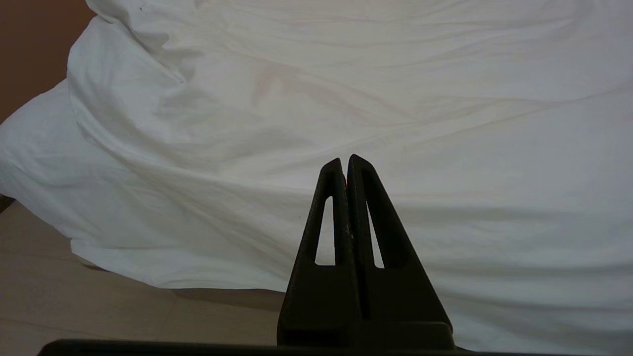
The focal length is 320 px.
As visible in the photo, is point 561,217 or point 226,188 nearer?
point 561,217

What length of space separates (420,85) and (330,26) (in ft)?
0.636

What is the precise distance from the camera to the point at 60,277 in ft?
2.890

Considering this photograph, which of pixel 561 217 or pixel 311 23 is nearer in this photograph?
pixel 561 217

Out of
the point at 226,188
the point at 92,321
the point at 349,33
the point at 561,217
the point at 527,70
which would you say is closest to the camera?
the point at 561,217

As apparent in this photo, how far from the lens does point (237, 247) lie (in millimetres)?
461

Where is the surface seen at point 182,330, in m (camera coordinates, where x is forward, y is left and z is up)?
(0.748, 0.317, -0.344)

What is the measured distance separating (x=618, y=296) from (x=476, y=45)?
369 mm

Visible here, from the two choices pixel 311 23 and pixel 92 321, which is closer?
pixel 311 23

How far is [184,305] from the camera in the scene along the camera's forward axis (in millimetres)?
781

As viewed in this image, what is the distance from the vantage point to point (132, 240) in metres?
0.558

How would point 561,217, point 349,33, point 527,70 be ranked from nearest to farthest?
point 561,217 → point 527,70 → point 349,33

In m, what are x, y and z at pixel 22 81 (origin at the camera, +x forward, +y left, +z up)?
(1.214, 1.123, 0.384)

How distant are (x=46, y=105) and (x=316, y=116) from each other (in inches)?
19.09

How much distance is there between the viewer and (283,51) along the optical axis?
1.571 feet

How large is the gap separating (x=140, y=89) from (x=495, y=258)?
1.479 ft

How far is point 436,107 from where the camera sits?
41.9cm

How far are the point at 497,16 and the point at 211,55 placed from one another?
50.2 cm

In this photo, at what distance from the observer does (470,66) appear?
0.455 metres

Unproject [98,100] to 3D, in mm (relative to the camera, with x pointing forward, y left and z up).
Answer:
(430, 296, 111)

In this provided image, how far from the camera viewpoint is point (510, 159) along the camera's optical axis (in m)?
0.324

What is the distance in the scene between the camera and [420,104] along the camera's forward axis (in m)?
0.425

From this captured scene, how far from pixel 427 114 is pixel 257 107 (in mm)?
212
